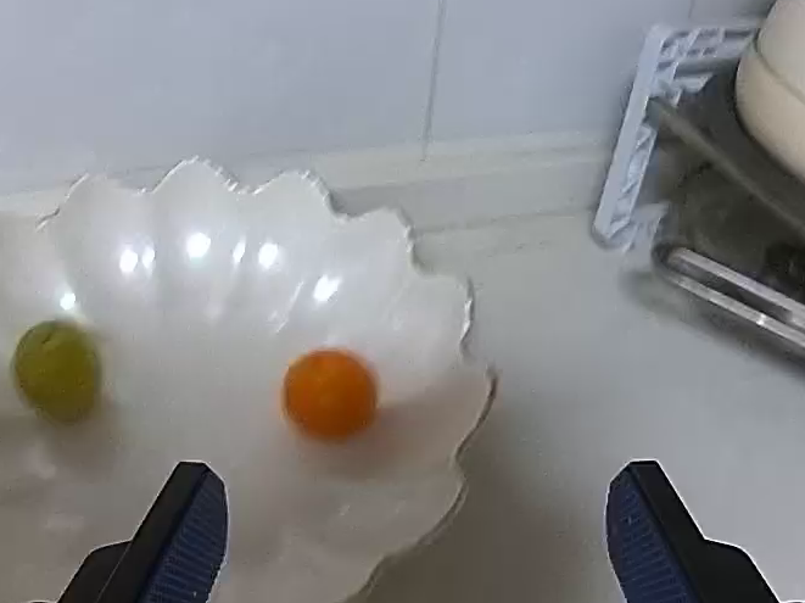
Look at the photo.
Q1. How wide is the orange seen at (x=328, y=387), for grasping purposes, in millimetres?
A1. Just about 44 millimetres.

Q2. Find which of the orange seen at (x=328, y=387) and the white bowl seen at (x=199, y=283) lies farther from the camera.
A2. Probably the white bowl.

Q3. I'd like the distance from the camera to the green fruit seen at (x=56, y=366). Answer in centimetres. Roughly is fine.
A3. 33 centimetres.

